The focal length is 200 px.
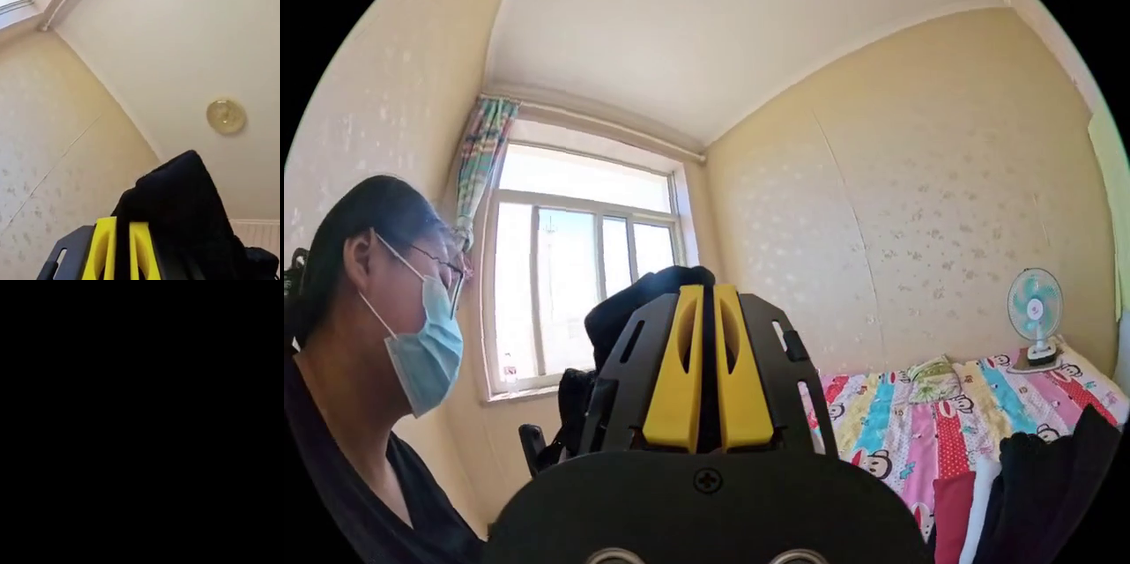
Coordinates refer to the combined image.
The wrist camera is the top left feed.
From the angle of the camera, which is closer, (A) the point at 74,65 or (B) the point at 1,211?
(B) the point at 1,211

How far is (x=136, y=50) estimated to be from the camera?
2.271 m

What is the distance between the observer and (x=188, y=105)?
2.354 meters

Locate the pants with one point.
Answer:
(194, 216)

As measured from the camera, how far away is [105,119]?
253.7 cm

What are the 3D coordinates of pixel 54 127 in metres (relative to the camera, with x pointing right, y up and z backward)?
(-0.864, 0.172, -2.032)

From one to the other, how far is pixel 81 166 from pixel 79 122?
0.507m

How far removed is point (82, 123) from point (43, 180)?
79.8 centimetres

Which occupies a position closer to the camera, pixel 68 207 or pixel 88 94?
pixel 68 207

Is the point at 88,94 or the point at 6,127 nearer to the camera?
the point at 6,127

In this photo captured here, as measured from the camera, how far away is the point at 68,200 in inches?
72.46

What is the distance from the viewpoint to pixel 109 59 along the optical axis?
2473mm

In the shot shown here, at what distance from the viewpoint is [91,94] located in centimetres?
253.1

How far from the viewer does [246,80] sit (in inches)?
74.66

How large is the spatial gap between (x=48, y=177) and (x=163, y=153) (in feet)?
5.481

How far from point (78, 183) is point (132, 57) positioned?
5.007ft

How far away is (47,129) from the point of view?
77.52 inches

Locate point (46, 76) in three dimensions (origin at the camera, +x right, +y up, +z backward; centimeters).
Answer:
(-101.1, 79.0, -218.7)
